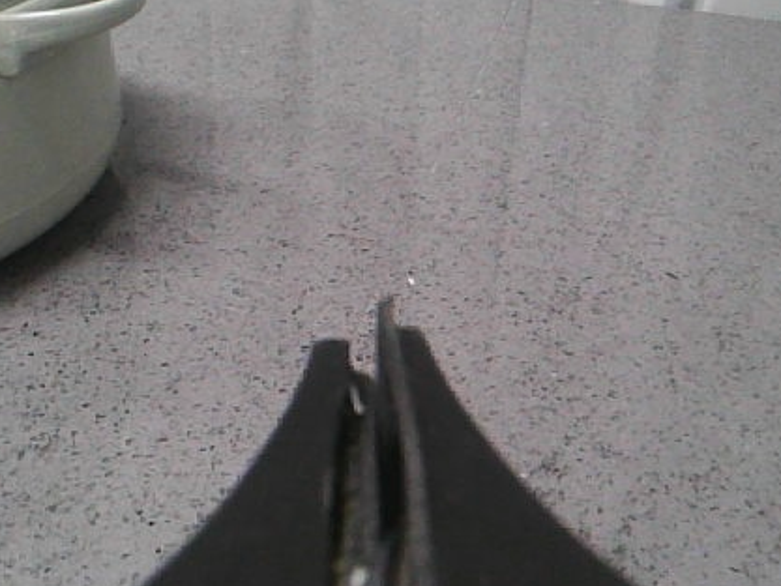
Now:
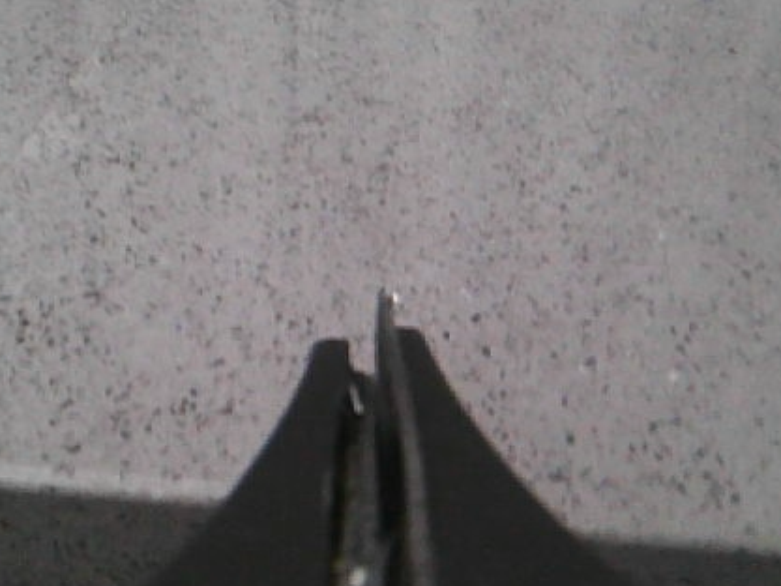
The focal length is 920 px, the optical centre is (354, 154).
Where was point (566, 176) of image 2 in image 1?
out of view
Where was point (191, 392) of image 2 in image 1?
out of view
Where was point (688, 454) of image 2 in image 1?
out of view
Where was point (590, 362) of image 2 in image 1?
out of view
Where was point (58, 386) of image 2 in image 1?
out of view
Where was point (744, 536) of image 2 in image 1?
out of view
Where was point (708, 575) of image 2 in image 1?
out of view
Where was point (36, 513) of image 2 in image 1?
out of view
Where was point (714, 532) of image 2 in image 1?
out of view
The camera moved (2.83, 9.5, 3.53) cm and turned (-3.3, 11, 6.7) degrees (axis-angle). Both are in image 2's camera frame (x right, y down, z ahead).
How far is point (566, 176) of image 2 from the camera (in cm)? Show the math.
Match in image 1: out of view, so can't triangulate
Depth by eye ~ 27.8 cm
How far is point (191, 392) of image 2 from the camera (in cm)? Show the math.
Match in image 1: out of view, so can't triangulate
Depth by eye ~ 20.2 cm
